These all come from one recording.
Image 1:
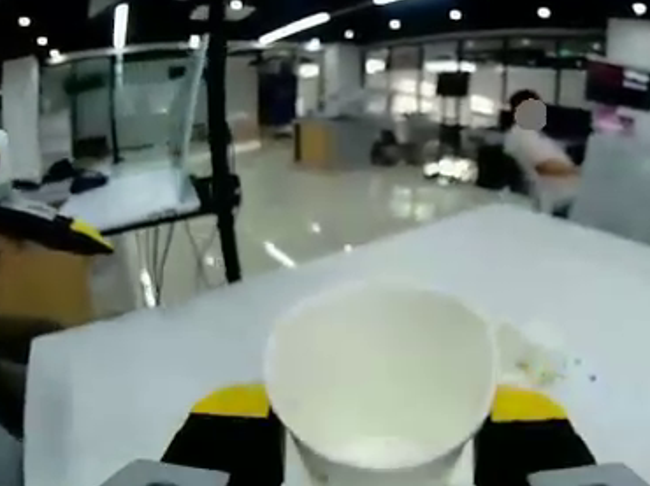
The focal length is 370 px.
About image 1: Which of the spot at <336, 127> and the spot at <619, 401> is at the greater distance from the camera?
The spot at <336, 127>.
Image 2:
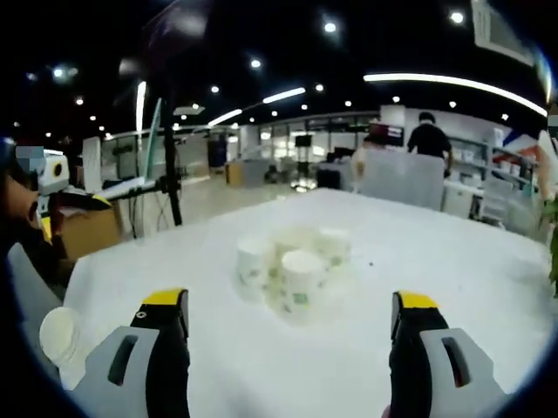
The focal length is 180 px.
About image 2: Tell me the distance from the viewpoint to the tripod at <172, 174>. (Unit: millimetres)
568 mm.
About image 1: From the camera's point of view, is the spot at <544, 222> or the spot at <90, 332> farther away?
The spot at <544, 222>.
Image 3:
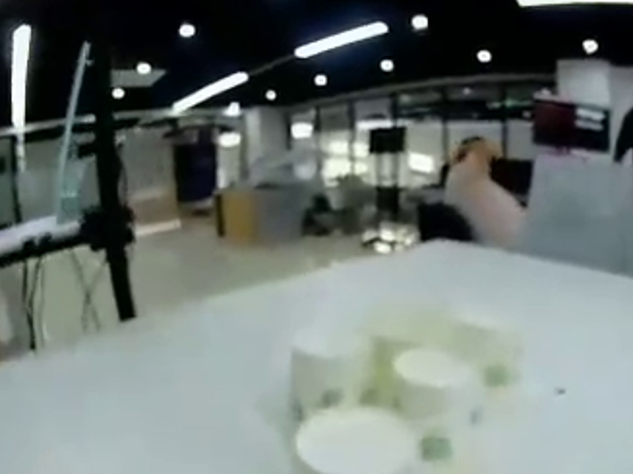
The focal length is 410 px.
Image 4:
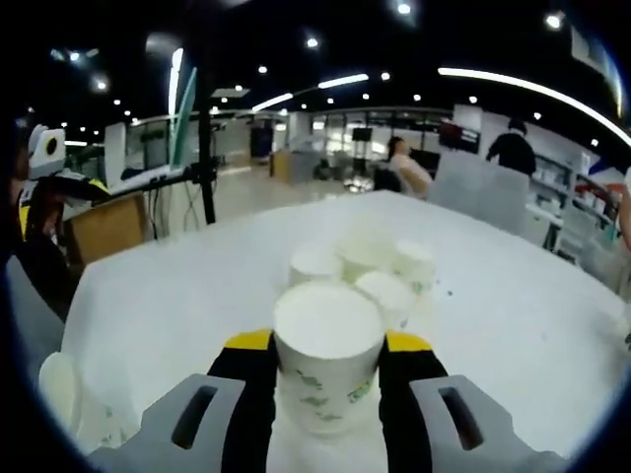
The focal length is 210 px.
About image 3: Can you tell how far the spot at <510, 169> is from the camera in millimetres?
4767 mm.
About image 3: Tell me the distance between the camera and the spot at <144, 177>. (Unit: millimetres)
5755 mm.
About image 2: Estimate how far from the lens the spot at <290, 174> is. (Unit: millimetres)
5682 mm.
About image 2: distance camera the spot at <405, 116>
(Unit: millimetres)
3652 mm.
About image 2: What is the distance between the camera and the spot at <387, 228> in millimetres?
498 mm.
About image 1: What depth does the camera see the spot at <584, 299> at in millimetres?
502 mm.
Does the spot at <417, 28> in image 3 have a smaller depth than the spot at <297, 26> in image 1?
Yes.
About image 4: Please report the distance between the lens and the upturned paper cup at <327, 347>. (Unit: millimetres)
76 mm.
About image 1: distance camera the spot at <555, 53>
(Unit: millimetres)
4083 mm.
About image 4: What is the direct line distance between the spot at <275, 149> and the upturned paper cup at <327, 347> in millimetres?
5934 mm.
